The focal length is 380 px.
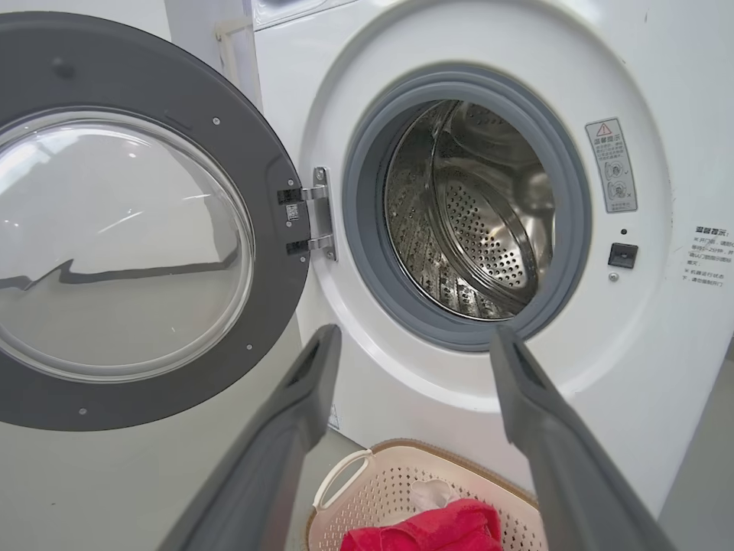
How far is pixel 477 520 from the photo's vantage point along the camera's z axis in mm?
444

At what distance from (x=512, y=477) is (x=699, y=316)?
1.045ft

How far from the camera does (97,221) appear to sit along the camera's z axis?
0.43 metres

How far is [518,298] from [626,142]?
525 millimetres

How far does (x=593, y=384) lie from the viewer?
36.6 centimetres

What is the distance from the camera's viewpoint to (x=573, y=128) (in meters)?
0.34

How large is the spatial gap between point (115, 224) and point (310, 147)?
10.56 inches

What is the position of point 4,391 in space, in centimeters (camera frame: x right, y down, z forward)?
(-40.1, 12.8, 42.6)

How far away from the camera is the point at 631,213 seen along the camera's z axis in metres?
0.32

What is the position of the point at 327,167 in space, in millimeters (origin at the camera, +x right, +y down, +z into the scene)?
(-57, -155, 569)

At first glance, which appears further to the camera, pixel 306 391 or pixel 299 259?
pixel 299 259

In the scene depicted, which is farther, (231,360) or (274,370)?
(274,370)

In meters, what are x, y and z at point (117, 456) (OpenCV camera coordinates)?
(-0.525, 0.380, 0.796)

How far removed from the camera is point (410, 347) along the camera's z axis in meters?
0.57

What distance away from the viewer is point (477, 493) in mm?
507

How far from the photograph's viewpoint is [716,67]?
0.25m

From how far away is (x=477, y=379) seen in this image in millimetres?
494

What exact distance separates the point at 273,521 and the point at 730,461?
3.093 feet

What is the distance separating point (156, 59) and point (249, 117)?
0.11 metres

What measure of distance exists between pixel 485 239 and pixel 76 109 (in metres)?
0.70

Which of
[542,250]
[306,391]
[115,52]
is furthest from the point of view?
[542,250]

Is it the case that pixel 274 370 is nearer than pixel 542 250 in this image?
No

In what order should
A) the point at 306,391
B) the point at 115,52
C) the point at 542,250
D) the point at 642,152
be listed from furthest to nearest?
1. the point at 542,250
2. the point at 115,52
3. the point at 642,152
4. the point at 306,391
